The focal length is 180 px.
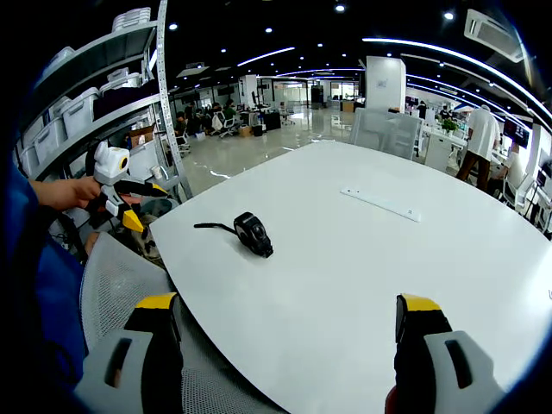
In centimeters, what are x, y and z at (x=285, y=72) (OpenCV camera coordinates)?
(10.2, -491.6, 513.0)

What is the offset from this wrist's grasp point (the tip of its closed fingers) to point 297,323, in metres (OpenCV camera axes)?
(0.021, 0.135, 0.155)

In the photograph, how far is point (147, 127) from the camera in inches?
37.04

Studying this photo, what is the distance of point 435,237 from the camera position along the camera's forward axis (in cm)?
39.2

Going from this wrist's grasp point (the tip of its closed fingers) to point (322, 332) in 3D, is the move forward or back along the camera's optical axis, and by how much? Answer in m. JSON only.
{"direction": "forward", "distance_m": 0.135}

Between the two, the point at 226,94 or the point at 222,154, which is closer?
the point at 222,154

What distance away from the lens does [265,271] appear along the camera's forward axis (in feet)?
1.249

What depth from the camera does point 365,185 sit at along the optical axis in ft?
2.101

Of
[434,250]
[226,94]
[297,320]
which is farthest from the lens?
[226,94]

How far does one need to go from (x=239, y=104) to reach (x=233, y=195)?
18.188 feet

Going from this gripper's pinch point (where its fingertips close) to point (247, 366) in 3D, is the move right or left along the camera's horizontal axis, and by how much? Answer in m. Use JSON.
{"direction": "left", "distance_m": 0.061}

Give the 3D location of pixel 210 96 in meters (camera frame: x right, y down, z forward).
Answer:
(-2.547, -4.031, 5.099)

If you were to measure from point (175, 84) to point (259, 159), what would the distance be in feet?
16.311

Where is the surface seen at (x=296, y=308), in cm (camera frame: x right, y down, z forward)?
(2.4, 17.9, 30.5)

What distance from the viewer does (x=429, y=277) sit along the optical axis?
0.302 m

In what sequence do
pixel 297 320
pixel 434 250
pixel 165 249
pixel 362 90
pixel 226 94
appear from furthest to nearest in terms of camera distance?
pixel 226 94, pixel 362 90, pixel 165 249, pixel 434 250, pixel 297 320

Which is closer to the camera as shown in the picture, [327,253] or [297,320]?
[297,320]

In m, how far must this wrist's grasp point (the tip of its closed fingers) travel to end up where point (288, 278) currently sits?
0.248

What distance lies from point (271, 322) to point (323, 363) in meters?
0.120

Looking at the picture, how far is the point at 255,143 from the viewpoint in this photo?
12.889ft

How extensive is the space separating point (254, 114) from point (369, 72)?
377.0 centimetres

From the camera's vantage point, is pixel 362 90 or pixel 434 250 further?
pixel 362 90

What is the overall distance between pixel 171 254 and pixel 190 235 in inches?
3.43

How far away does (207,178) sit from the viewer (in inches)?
108.47

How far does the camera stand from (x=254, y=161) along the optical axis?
10.047 feet

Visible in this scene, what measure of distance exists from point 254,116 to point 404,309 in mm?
5276

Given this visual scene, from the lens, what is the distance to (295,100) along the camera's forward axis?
5.439 meters
